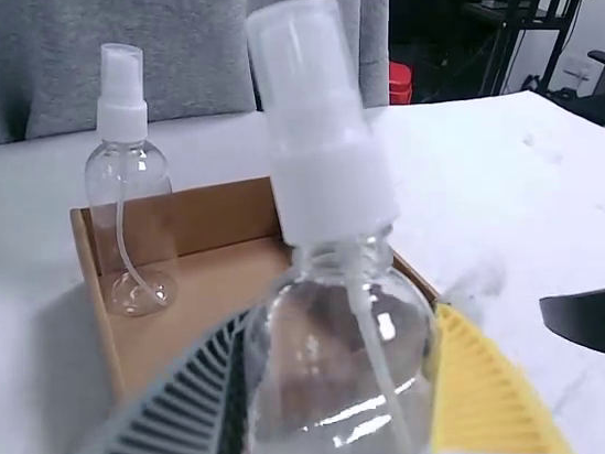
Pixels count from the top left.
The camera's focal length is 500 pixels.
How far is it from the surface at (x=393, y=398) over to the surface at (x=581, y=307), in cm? 9.5 centimetres.
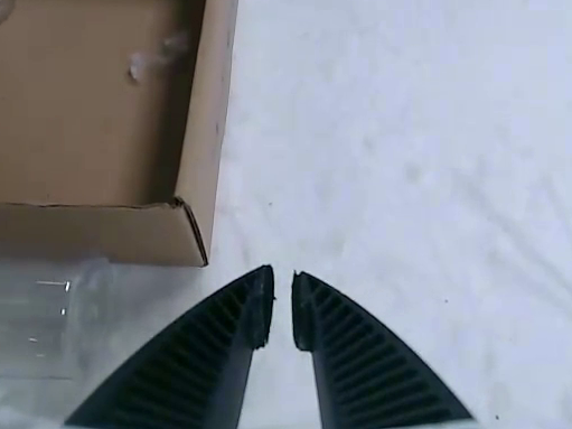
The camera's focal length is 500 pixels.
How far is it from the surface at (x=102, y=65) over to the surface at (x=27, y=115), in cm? 4.0 centimetres.
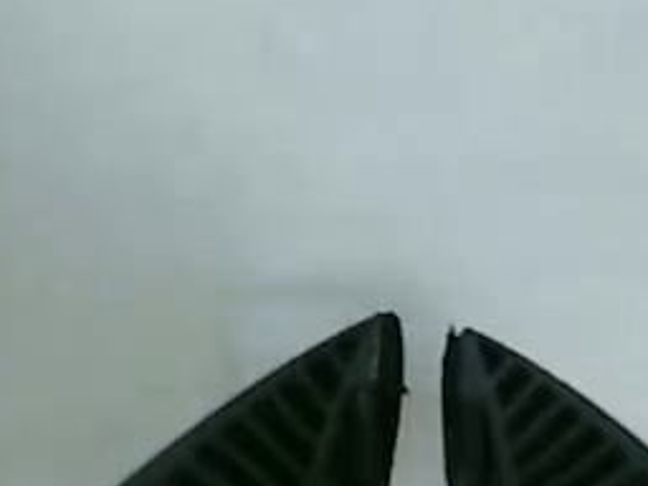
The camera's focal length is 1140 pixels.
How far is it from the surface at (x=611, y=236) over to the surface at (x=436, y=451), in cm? 3.4 centimetres.
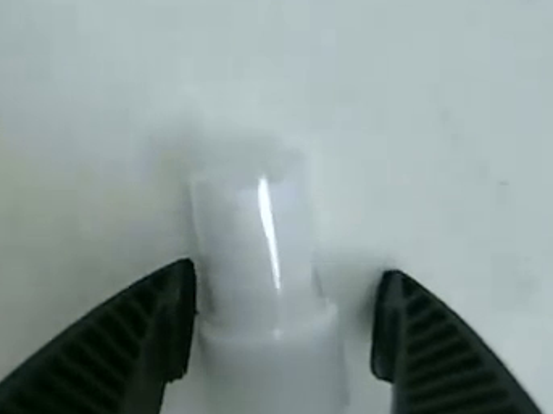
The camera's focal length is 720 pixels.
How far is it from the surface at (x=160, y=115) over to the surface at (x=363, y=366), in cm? 5.6 centimetres.
